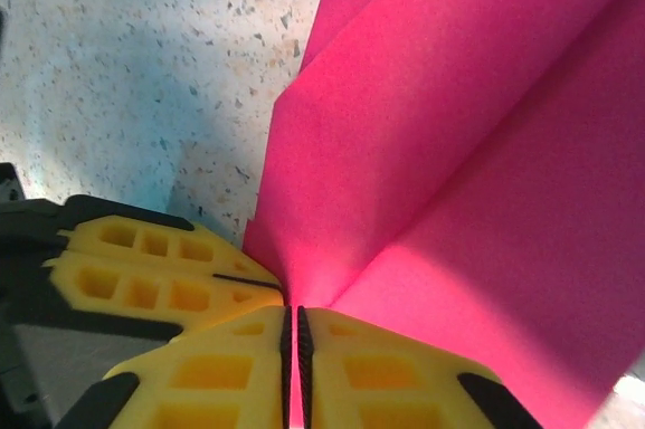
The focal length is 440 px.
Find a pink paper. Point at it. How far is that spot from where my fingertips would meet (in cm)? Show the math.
Where the fingertips would meet: pixel (295, 327), depth ≈ 9.3 cm
Pink paper: pixel (419, 76), depth ≈ 10.0 cm
Ahead = object depth - fingertip depth = 10.0 - 9.3 = 0.7 cm
Right of the fingertips ≈ 2.9 cm
Down from the fingertips ≈ -5.5 cm
Distance = √(ahead² + right² + down²) = √(0.7² + 2.9² + (-5.5)²) = 6.3 cm
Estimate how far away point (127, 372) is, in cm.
6.4
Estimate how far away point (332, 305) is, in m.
0.128
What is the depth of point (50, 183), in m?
0.225
